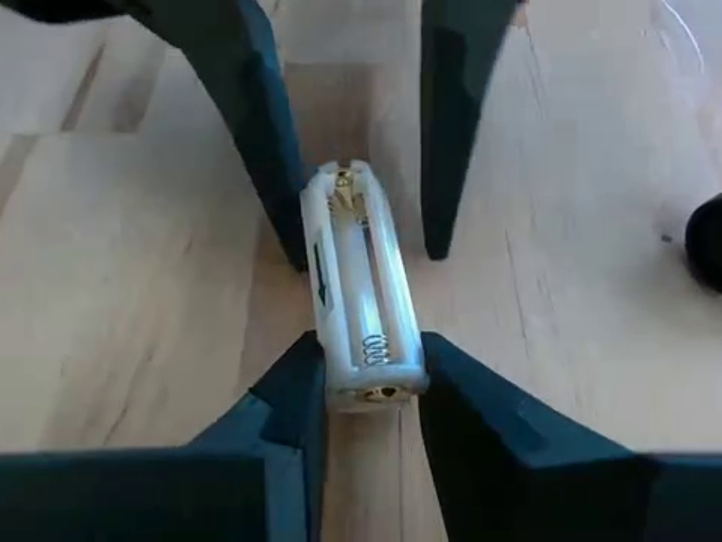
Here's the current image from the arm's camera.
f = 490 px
Estimate the distance between the camera and the spot at x=525, y=414. I need it in centimetres.
=> Around 7.0 centimetres.
In the actual world, the spot at x=525, y=414 is how far from the spot at x=464, y=316 in centimetres?
=> That's roughly 5.2 centimetres.
what is distance of the spot at x=525, y=148 to the camera
I need it in centimetres.
=> 14.9 centimetres or so.
